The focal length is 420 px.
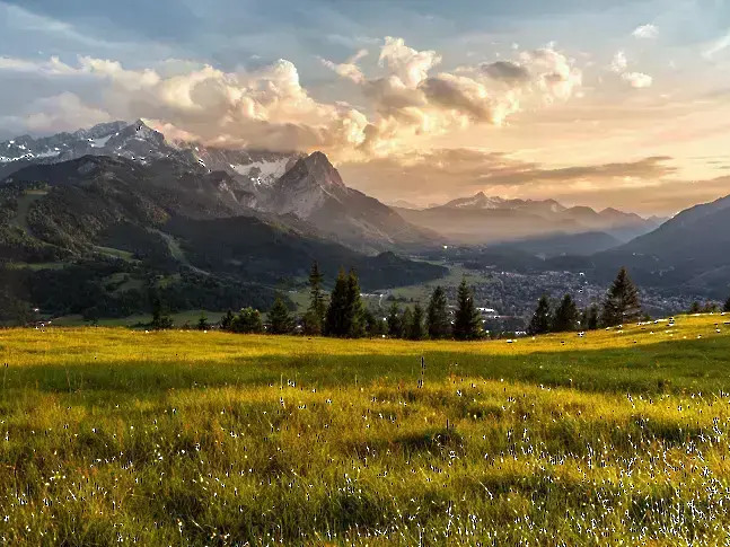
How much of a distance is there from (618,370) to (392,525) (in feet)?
48.2

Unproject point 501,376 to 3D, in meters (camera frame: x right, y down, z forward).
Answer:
(4.31, 3.26, 13.13)

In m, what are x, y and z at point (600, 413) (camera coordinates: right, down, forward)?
(4.14, 2.47, 7.27)

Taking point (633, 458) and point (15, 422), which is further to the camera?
point (15, 422)

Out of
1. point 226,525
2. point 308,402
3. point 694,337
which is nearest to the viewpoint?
point 226,525

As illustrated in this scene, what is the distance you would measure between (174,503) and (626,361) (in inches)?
819

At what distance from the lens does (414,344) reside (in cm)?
3228

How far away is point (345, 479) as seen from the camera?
4939 millimetres

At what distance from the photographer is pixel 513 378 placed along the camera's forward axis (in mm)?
12632

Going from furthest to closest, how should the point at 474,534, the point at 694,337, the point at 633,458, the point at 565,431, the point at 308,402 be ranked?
the point at 694,337, the point at 308,402, the point at 565,431, the point at 633,458, the point at 474,534

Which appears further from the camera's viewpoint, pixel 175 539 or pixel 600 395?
pixel 600 395

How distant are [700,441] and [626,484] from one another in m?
2.35

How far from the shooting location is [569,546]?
3.48 meters

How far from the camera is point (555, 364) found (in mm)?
16970

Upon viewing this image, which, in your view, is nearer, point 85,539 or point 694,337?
point 85,539

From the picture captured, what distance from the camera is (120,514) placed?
4288 mm

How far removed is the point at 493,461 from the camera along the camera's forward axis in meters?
5.36

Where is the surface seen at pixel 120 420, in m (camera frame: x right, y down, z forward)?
(-4.02, 2.43, 7.00)

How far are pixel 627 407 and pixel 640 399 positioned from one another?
120cm

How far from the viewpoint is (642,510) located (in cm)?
400

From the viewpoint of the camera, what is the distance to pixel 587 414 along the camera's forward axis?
23.8 feet

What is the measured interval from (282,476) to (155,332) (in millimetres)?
30479

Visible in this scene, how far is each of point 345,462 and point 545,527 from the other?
2499 millimetres
